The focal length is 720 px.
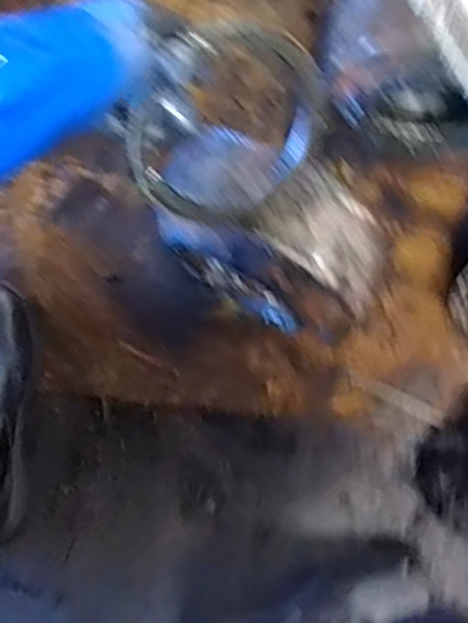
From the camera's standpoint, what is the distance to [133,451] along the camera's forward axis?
2.657 ft

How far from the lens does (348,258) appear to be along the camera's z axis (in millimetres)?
619

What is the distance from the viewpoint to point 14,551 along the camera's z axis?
0.779 m

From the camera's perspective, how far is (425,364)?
0.815 m

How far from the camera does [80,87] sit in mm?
399

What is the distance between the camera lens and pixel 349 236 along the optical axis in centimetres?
61.8

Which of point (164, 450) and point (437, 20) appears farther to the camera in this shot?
point (164, 450)

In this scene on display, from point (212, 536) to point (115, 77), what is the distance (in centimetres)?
53.9

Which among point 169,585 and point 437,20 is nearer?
point 437,20

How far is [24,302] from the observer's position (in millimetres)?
819

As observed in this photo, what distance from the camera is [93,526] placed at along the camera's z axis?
798 millimetres

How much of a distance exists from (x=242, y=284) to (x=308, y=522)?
10.44 inches

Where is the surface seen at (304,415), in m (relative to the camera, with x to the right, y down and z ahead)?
(0.080, 0.115, 0.819)

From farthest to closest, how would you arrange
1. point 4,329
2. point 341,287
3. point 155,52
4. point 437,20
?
point 4,329, point 341,287, point 155,52, point 437,20

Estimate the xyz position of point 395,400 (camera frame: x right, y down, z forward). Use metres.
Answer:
(0.181, 0.099, 0.813)

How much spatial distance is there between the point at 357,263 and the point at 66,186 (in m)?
0.401

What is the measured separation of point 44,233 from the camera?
2.747 feet

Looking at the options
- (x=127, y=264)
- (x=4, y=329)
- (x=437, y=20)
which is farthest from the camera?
(x=127, y=264)

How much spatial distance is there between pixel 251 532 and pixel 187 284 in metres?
0.283

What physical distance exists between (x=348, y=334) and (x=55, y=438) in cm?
34.9

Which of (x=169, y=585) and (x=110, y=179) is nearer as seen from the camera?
(x=169, y=585)

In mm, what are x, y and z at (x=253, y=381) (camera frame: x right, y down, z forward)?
(22, 78, 818)

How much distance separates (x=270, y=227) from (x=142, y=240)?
0.929 ft
